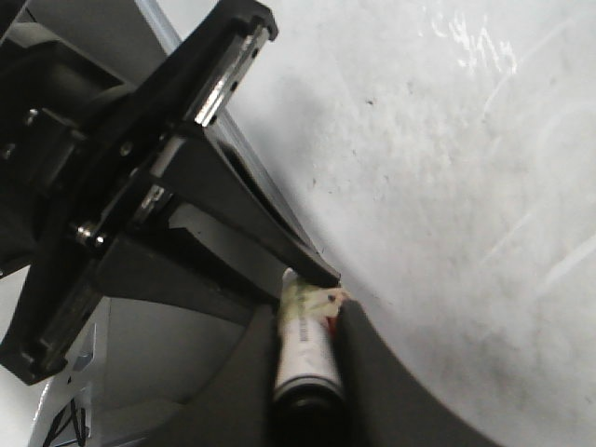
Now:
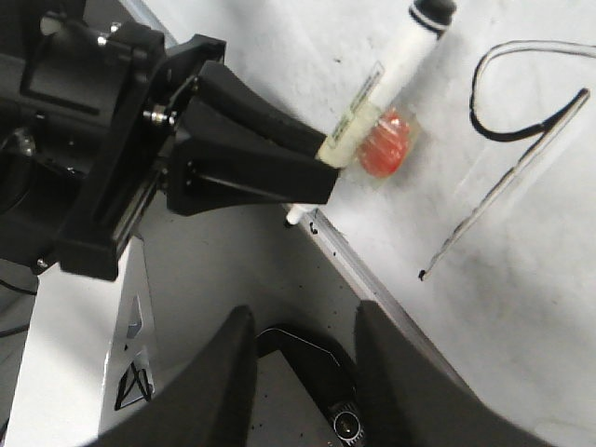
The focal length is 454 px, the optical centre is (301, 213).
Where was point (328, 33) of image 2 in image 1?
[364, 74]
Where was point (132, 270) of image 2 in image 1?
hidden
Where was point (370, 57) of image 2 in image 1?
[407, 102]
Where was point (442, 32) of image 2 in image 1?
moved
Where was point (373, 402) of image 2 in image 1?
on the gripper
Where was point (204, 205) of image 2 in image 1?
moved
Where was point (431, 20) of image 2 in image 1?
moved
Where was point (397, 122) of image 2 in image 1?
moved
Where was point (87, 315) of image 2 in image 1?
hidden
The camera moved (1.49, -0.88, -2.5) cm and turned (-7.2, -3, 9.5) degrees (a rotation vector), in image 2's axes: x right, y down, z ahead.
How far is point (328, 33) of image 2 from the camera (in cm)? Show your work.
Same point in image 1: (364, 74)
Lens distortion: small
Corrected for the turn = (364, 74) rotated by (7.2, 3, -9.5) degrees = (362, -4)
Parallax in y = -4 - 33 = -37 px
Pixels from centre = -4 - 213 = -217 px
Depth = (focal length * move down - pixels from centre * move ahead) / parallax = (454 * (-0.88) - (-217) * (-2.5)) / (-37) = (-399.52 - 542.5) / (-37) = -942.02 / (-37) = 25.5 cm
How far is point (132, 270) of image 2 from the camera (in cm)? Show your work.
Same point in image 1: hidden, so can't triangulate
Depth by eye ≈ 45.3 cm
